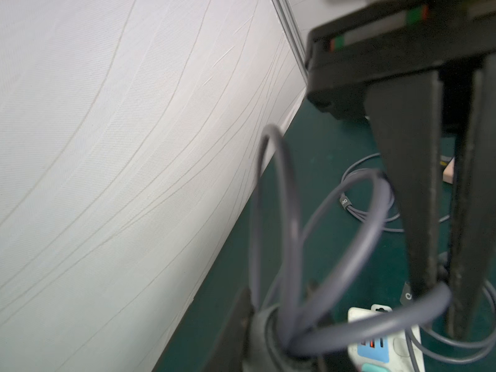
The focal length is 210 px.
- the white power strip near <381, 354> left or right of hand: right
- the white power strip near <381, 354> forward distance from tips along the gripper's pointing direction (m): 0.06
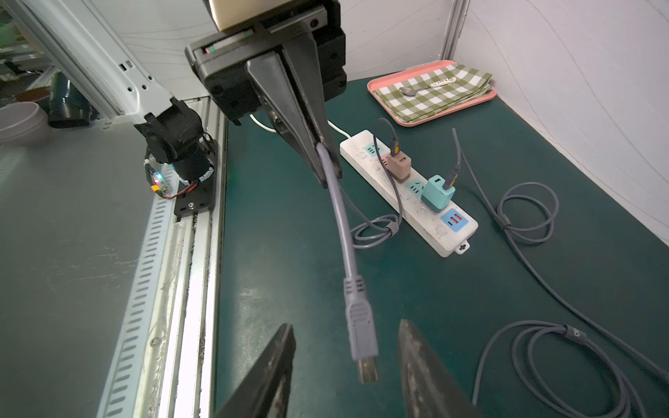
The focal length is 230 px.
- the white power strip near <444, 228> left or right of hand: right
- the white power strip near <444, 228> forward distance from tips along the gripper's pointing direction (m): 0.27
